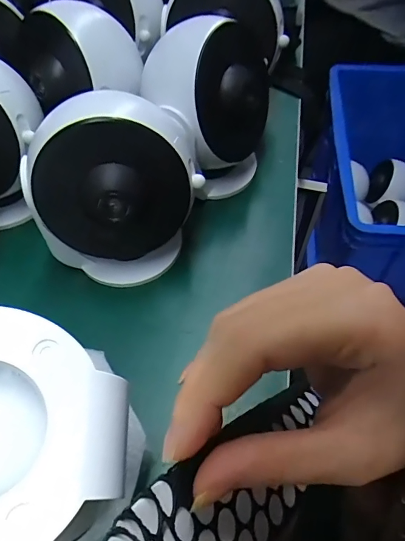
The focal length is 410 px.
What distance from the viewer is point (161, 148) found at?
0.25 meters

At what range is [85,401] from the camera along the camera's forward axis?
149 millimetres

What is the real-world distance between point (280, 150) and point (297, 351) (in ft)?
1.08

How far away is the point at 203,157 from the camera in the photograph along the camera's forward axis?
316 millimetres

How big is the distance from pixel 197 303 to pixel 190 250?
1.74 inches

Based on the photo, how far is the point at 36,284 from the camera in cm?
33.1

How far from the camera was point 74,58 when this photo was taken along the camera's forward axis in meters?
0.30

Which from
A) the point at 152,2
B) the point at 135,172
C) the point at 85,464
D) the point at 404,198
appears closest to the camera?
the point at 85,464

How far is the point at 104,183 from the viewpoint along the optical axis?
25.5 centimetres

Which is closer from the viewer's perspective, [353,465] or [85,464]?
[353,465]

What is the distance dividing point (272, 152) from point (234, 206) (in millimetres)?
77

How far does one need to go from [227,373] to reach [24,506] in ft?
0.25

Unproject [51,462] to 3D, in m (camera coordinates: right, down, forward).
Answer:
(-0.050, 0.063, 0.134)

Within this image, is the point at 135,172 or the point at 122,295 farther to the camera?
the point at 122,295

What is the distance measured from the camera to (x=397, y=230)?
56.4 centimetres

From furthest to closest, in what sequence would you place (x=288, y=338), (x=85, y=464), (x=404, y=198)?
(x=404, y=198) > (x=85, y=464) > (x=288, y=338)

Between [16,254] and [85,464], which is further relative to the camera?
[16,254]

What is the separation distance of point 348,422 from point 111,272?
9.02 inches

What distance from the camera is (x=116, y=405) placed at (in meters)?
0.15

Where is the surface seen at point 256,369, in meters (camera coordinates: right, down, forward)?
(0.015, 0.027, 0.113)

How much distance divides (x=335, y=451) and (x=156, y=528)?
0.177 ft

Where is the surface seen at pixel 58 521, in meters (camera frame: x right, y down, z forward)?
(-0.045, 0.078, 0.126)

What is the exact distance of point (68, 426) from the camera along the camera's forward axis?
14.2 cm
